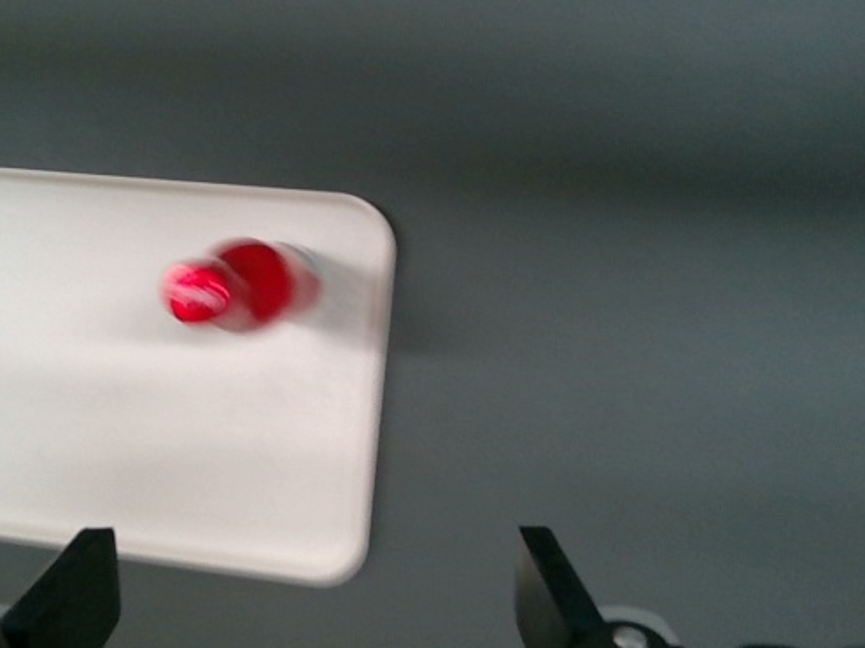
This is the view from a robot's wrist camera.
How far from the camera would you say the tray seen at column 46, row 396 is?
19.3 inches.
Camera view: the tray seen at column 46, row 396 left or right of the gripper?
Left.
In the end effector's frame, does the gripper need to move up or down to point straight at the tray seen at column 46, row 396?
Down.
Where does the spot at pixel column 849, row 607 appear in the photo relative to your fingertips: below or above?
Below.
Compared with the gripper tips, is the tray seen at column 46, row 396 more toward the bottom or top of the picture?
Top.
